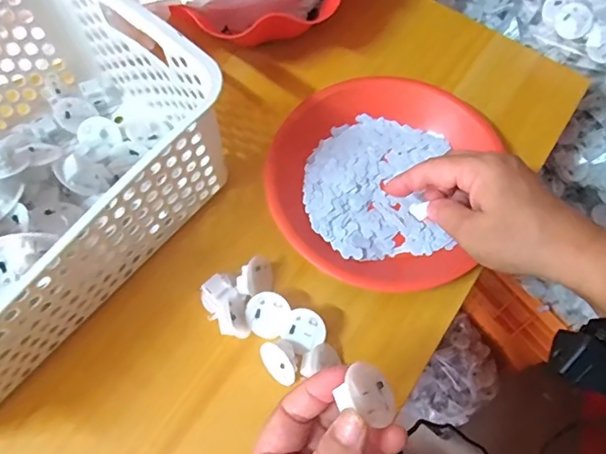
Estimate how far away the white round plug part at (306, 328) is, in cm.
36.2
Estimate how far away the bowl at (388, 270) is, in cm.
40.8
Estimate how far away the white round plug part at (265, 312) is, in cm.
36.4
